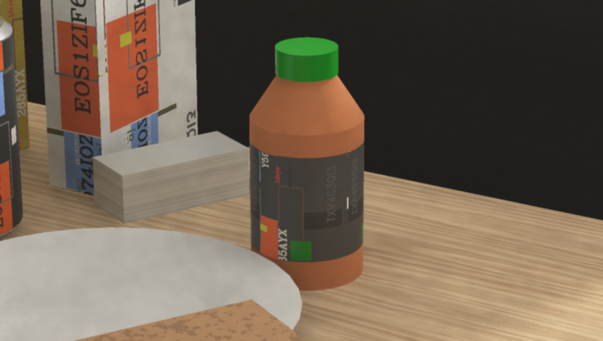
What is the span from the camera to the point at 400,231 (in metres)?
1.022

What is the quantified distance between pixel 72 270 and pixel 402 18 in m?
0.421

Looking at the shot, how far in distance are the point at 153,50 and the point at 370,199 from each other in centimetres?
14.5

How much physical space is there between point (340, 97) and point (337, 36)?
1.345 feet

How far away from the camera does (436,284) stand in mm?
959

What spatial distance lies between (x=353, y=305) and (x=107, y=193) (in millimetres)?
174

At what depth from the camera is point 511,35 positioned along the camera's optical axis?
127.1 centimetres

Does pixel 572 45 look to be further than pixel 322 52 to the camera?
Yes

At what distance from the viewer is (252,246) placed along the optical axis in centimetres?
96.6

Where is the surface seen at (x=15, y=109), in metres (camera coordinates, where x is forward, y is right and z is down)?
(1.005, -0.146, -0.031)

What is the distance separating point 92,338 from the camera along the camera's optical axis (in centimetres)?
78.5

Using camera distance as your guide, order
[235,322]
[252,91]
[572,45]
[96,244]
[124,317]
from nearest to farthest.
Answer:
[235,322] → [124,317] → [96,244] → [572,45] → [252,91]

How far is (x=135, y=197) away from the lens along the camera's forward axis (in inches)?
40.65

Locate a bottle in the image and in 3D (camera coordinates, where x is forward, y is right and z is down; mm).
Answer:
[308,169], at (930, 3, 0)

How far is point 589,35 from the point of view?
48.89 inches

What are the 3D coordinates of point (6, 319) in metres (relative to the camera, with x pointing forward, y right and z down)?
(0.913, -0.137, 0.069)

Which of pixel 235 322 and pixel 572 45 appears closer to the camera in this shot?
pixel 235 322

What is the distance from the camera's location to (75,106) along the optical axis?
105.8 cm
